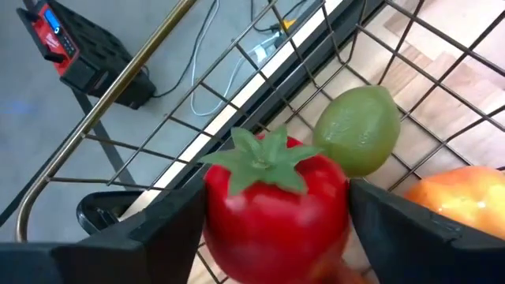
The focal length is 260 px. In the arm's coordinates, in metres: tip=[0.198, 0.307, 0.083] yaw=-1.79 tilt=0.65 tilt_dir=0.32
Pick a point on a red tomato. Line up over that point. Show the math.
Red tomato: at (276, 213)
Where the gripper would land: (278, 188)
Offset right in the picture: about 0.005 m
Offset up in the picture: about -0.009 m
Picture right, in the arm's axes = (cos(yaw), sin(yaw)) = (cos(-1.79), sin(-1.79)) = (-0.217, -0.976)
Picture up, in the arm's axes = (-sin(yaw), cos(yaw)) = (0.976, -0.217)
Move = offset right * picture right + offset up * picture up = 0.005 * (-0.217, -0.976) + (-0.009) * (0.976, -0.217) = (-0.010, -0.003) m
Goal = tip + move = (0.198, 0.307) + (-0.010, -0.003) = (0.188, 0.304) m
Distance to move = sqrt((-0.010)^2 + (-0.003)^2) = 0.010 m
Lined up to begin with (within 0.02 m)? 0.010 < 0.02, so yes
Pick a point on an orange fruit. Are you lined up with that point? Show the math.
Orange fruit: at (465, 198)
Where the gripper would land: (278, 188)
Offset right in the picture: about 0.076 m
Offset up in the picture: about -0.005 m
Picture right, in the arm's axes = (cos(yaw), sin(yaw)) = (cos(-1.79), sin(-1.79)) = (-0.217, -0.976)
Picture up, in the arm's axes = (-sin(yaw), cos(yaw)) = (0.976, -0.217)
Move = offset right * picture right + offset up * picture up = 0.076 * (-0.217, -0.976) + (-0.005) * (0.976, -0.217) = (-0.021, -0.073) m
Goal = tip + move = (0.198, 0.307) + (-0.021, -0.073) = (0.177, 0.234) m
Distance to move = sqrt((-0.021)^2 + (-0.073)^2) = 0.076 m
Lined up (within 0.02 m)? 0.076 >= 0.02, so no
